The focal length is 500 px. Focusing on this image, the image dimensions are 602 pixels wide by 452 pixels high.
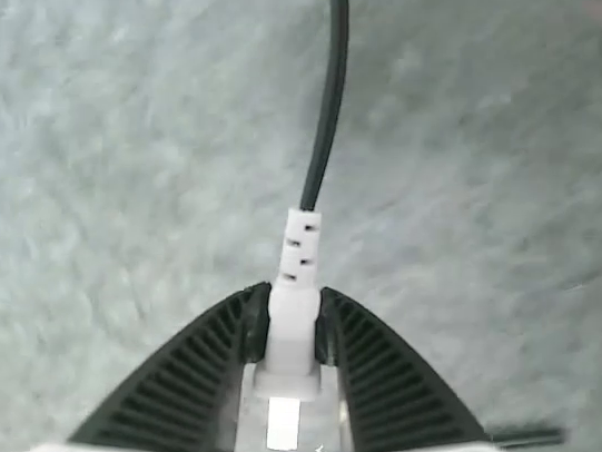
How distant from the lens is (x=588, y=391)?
0.16 m

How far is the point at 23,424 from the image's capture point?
255 mm

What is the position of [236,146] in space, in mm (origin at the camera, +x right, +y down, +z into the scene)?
(-25, -31, 196)

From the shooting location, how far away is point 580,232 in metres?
0.16

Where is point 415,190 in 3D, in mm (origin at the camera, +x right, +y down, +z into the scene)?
(40, -12, 174)

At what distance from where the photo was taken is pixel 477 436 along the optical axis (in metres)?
0.08

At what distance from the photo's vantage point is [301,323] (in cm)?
12.2

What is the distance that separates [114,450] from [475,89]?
14.4cm

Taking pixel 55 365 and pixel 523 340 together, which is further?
pixel 55 365

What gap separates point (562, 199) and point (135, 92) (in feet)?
0.54

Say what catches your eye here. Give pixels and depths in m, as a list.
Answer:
- white two-prong plug [290, 321]: 0.122 m

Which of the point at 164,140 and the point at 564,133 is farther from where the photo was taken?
the point at 164,140

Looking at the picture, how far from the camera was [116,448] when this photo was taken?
7.9 centimetres

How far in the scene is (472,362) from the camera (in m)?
0.18

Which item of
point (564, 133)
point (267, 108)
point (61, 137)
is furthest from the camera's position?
point (61, 137)

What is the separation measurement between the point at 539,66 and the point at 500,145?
1.06 inches

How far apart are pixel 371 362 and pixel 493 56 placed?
112 mm

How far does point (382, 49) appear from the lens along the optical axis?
0.17m
